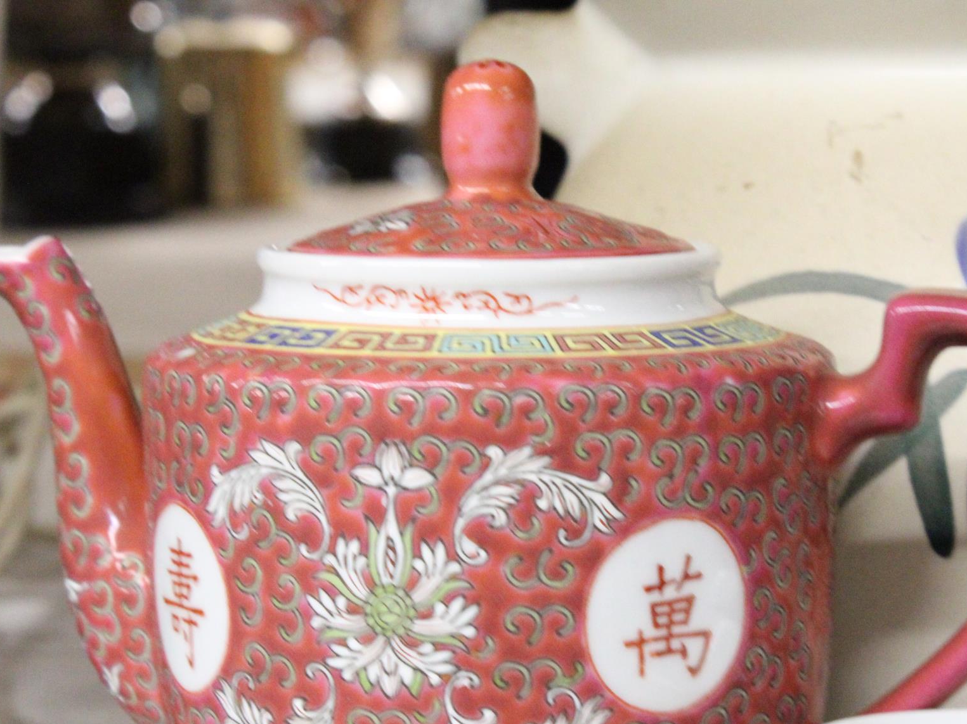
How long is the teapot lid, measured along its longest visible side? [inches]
3.1 inches
